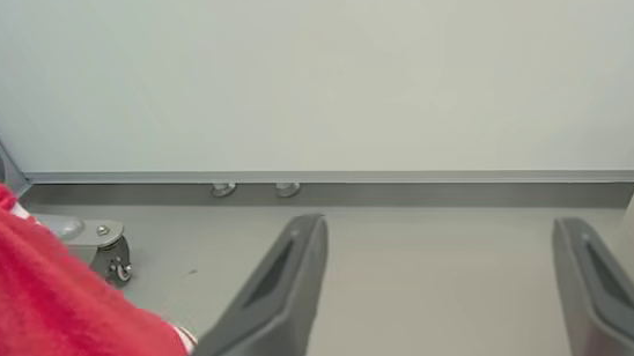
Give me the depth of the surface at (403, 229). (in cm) approx. 78.0 cm
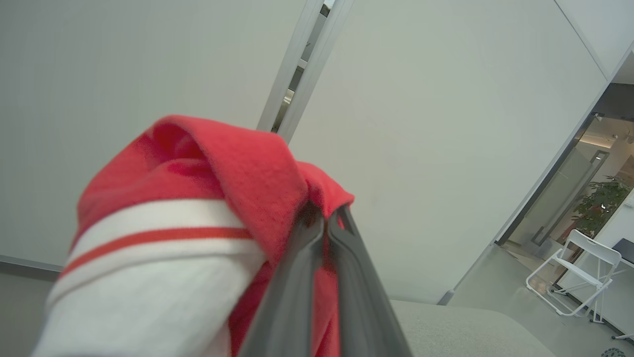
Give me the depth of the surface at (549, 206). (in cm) approx. 352.9 cm
